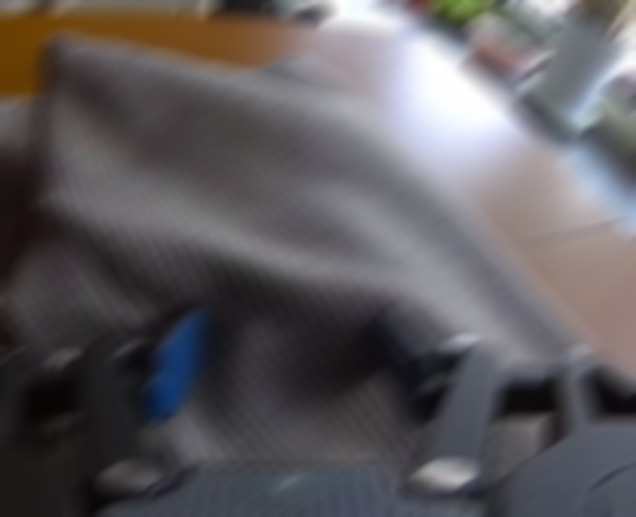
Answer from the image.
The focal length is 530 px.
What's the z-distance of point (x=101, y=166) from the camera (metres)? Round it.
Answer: 0.18 meters
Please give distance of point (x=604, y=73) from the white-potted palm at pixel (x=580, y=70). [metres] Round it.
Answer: 0.10 meters
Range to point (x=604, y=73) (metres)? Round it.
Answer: 1.64 meters
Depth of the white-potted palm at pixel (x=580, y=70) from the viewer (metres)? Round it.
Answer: 1.65 meters
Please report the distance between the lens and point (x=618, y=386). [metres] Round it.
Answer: 0.08 meters
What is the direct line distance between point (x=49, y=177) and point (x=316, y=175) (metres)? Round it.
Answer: 0.10 meters
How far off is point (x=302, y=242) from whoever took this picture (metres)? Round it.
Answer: 0.18 meters
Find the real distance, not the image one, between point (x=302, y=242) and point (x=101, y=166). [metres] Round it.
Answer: 0.08 meters
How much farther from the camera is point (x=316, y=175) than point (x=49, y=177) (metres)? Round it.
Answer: 0.04 meters
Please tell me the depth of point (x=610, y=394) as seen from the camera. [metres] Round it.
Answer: 0.08 meters
